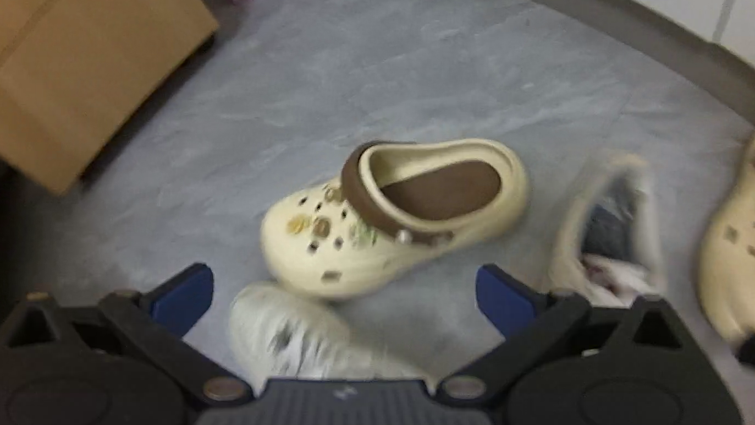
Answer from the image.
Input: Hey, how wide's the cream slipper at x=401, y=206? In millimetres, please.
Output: 112 mm
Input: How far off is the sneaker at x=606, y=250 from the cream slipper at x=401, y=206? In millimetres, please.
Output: 171 mm
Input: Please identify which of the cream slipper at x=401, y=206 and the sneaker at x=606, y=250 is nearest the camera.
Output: the sneaker
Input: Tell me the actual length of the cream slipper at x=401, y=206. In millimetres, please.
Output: 240 mm
